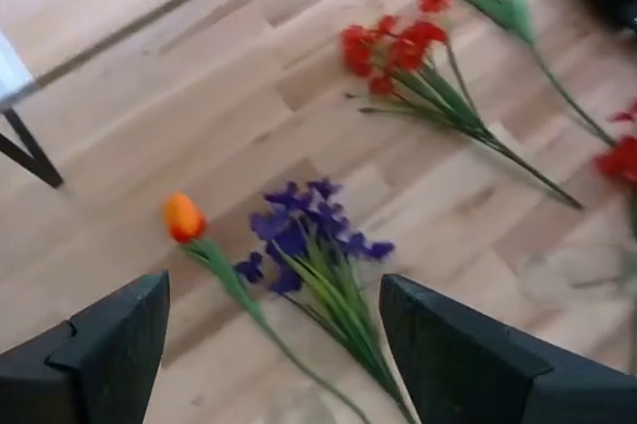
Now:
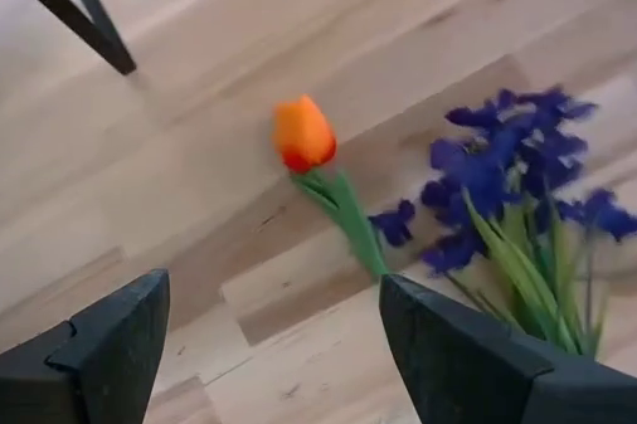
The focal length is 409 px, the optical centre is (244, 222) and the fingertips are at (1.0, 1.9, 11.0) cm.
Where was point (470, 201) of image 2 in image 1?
[285, 248]
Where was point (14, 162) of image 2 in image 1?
out of view
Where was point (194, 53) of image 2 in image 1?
[105, 170]
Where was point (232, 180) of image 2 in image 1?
[138, 253]
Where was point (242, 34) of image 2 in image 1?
[136, 156]
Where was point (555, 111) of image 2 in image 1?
[324, 189]
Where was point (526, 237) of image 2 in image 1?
[326, 266]
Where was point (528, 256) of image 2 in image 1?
[328, 279]
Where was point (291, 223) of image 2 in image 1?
[183, 277]
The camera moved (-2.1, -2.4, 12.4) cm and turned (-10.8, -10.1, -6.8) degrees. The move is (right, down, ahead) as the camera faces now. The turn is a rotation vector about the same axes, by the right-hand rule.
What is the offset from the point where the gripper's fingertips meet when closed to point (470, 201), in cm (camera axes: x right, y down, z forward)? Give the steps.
Match in image 1: (285, 248)
Lens distortion: small
Corrected for the turn = (285, 248) rotated by (10.8, 10.1, 6.8) degrees = (361, 179)
Parallax in x = 361 - 470 = -109 px
Pixels from centre = 361 - 244 = 117 px
Depth = (focal length · move right - pixels from centre · move ahead) / parallax = (409 · (-2.1) - 117 · 12.4) / (-109) = (-858.9 - 1450.8) / (-109) = -2309.7 / (-109) = 21.2 cm
Right of the camera = (x - centre x) · depth / focal length = (470 - 244) · 21.2 / 409 = 11.7 cm
Down from the camera = (y - centre y) · depth / focal length = (201 - 222) · 21.2 / 409 = -1.1 cm
From the fingertips = (right, down, depth) - fingertips = (11.7, -1.1, 21.2) - (1.0, 1.9, 11.0) = (10.7, -3.0, 10.2) cm
Would closing now pinch that exact spot? no
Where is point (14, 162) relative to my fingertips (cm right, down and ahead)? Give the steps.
Match in image 1: out of view, so can't triangulate
Depth by eye ≈ 28.7 cm
Right of the camera ≈ -16.3 cm
Down from the camera ≈ -4.2 cm
From the fingertips = (right, down, depth) - fingertips = (-16.3, -4.2, 28.7) - (1.0, 1.9, 11.0) = (-17.3, -6.1, 17.7) cm
Would closing now pinch that exact spot? no
